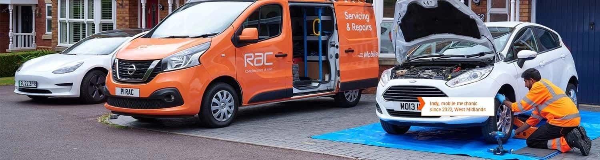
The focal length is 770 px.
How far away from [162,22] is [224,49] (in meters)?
1.59

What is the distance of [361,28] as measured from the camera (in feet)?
42.8

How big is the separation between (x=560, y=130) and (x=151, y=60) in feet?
16.6

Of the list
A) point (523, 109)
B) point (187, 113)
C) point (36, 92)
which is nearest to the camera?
point (523, 109)

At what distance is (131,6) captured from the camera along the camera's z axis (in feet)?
68.8

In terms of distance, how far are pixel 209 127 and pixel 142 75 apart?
1.14m

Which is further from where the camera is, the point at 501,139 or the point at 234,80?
the point at 234,80

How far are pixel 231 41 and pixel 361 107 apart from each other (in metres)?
3.57

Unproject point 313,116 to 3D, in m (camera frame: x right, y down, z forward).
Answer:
(0.21, 0.56, 11.87)

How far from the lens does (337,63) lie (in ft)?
40.7

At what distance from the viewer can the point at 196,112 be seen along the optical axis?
10070mm

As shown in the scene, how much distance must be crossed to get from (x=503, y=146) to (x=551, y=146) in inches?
21.6

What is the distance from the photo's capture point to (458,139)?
369 inches

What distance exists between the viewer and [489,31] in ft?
33.4

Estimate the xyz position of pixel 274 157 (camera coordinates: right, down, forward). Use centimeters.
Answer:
(-27, 81, 816)

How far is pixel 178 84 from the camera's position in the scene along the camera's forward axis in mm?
9828

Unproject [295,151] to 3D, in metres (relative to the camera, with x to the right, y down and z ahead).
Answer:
(-0.05, 0.79, 8.52)

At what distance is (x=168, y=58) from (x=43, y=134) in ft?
6.04

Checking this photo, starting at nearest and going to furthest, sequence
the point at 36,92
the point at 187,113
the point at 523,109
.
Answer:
the point at 523,109 → the point at 187,113 → the point at 36,92

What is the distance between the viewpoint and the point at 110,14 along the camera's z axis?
21422 mm

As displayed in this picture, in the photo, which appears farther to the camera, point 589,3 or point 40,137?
point 589,3

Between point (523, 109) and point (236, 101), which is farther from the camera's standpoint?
point (236, 101)

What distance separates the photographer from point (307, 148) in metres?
8.71
